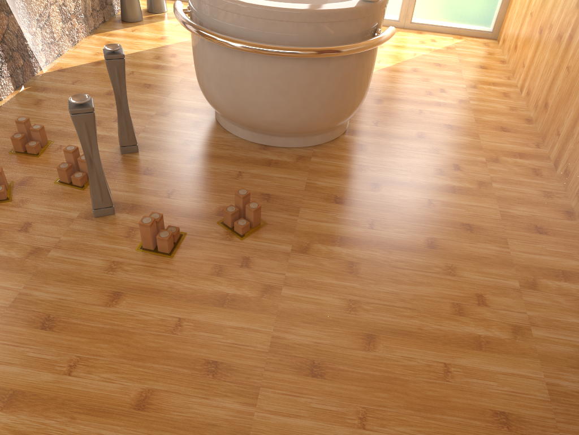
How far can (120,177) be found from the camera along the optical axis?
7.00 feet

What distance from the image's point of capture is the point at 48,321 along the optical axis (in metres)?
1.55

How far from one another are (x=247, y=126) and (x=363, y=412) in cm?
139

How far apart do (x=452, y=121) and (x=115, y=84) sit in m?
1.73

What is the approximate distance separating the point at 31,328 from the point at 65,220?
1.66ft

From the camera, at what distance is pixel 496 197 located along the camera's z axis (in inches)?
86.8

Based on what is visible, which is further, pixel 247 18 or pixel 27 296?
pixel 247 18

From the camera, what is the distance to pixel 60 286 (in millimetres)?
1656

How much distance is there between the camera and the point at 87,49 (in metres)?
3.12

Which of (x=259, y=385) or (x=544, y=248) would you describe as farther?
(x=544, y=248)

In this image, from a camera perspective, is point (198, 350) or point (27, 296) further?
point (27, 296)

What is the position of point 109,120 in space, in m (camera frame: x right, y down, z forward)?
(-0.89, -0.48, 2.48)

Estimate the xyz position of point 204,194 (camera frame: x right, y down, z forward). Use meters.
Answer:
(-0.35, -0.10, 2.08)

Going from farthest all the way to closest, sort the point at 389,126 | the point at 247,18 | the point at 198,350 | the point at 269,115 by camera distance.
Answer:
the point at 389,126 > the point at 269,115 > the point at 247,18 > the point at 198,350

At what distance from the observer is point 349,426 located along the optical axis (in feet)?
4.45

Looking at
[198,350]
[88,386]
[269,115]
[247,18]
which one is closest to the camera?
[88,386]

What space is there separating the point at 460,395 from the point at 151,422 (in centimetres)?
87

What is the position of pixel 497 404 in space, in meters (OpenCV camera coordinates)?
(0.60, 0.53, 1.43)

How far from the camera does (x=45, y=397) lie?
4.46 ft

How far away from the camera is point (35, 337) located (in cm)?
150

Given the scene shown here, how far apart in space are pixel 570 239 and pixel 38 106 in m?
2.54

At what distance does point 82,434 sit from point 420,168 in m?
1.75

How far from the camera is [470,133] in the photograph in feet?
8.64
